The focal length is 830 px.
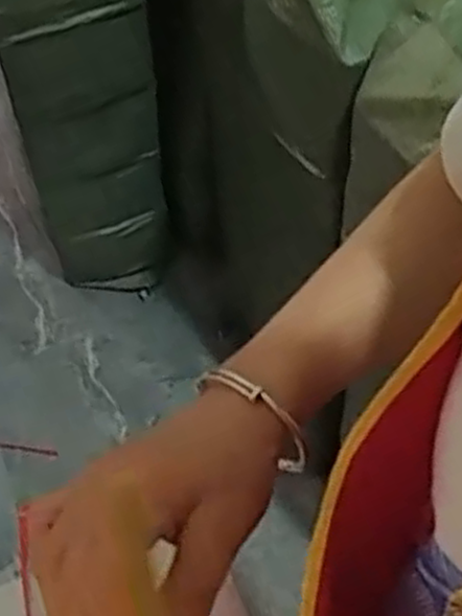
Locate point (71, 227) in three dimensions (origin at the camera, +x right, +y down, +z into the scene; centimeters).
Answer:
(-32.1, -16.2, 164.9)

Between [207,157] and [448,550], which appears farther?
[207,157]

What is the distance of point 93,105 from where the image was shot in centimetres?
139.3

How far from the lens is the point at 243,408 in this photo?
1.093 ft

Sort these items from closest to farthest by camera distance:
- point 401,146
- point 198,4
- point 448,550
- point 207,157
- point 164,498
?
point 448,550 → point 164,498 → point 401,146 → point 198,4 → point 207,157

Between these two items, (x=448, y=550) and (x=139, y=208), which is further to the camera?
(x=139, y=208)

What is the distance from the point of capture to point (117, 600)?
280 millimetres

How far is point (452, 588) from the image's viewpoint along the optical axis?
205 mm

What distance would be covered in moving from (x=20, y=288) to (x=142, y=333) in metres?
0.32

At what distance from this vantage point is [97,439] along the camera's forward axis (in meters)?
1.56

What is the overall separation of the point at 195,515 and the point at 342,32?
0.62m

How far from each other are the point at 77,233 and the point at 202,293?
0.33 meters

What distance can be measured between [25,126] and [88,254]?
1.303 feet

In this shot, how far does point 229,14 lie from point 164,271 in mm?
573

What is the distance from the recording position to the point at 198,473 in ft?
1.02

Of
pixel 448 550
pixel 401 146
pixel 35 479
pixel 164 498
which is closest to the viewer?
pixel 448 550

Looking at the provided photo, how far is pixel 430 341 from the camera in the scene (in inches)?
8.86

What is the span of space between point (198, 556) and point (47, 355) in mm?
1376

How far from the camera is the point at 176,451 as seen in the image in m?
0.32

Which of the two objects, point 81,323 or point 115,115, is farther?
point 81,323

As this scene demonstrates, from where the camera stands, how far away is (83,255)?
5.570 ft

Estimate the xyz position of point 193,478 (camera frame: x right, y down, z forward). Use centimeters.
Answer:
(-1.4, 6.3, 31.0)

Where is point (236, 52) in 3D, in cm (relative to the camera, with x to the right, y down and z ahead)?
(1.0, -46.8, 150.6)
